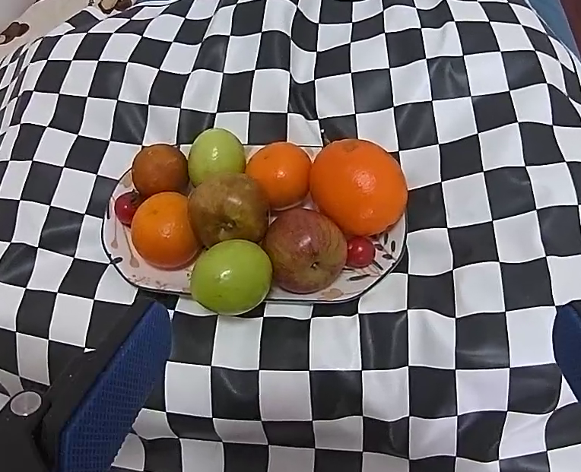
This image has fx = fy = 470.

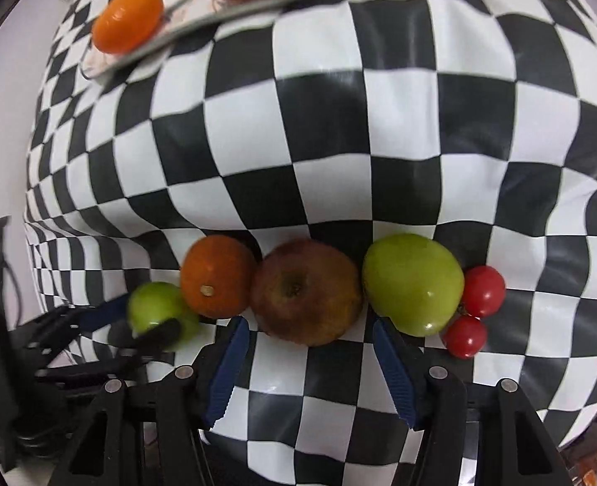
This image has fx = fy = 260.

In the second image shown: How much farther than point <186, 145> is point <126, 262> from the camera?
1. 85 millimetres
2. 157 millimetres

1.

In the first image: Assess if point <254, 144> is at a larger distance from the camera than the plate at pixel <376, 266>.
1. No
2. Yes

2.

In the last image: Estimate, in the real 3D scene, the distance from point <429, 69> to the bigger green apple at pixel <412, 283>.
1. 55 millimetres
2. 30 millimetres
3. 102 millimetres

3.

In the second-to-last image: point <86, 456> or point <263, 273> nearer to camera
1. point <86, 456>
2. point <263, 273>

1.

